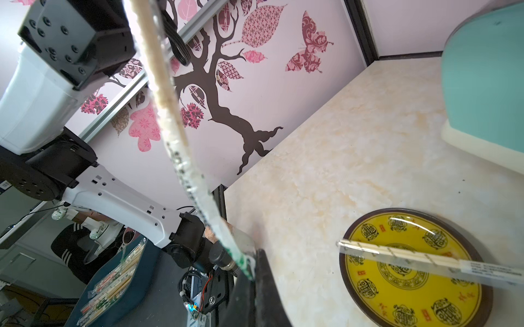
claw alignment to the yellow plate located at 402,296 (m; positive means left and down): [-0.182, 0.158]
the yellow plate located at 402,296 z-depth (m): 0.227
